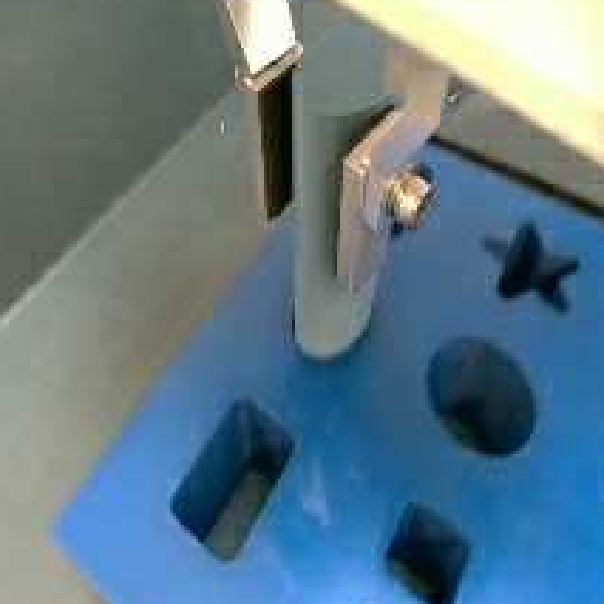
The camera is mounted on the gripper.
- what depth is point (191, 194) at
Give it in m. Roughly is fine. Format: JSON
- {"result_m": 0.31}
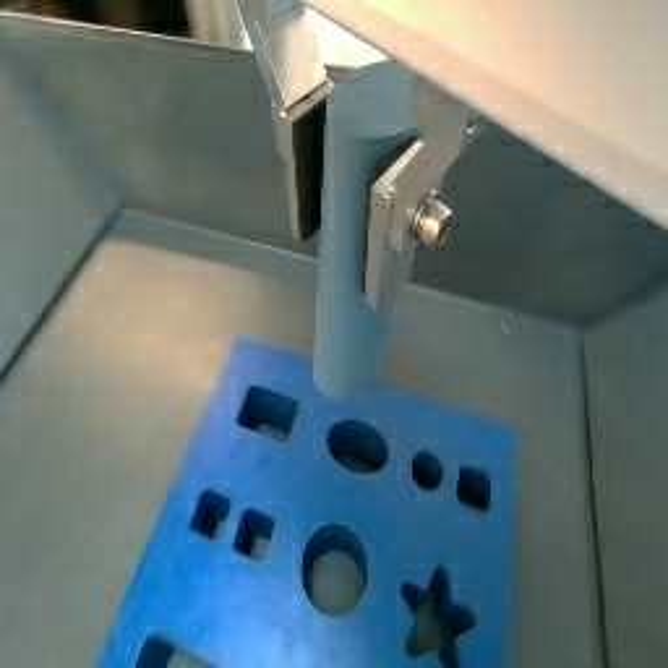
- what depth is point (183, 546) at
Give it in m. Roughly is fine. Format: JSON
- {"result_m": 0.27}
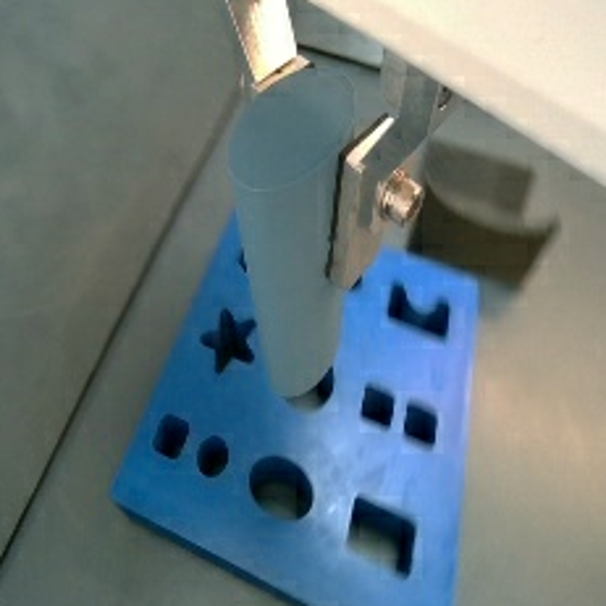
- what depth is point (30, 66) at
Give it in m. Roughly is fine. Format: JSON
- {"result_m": 0.33}
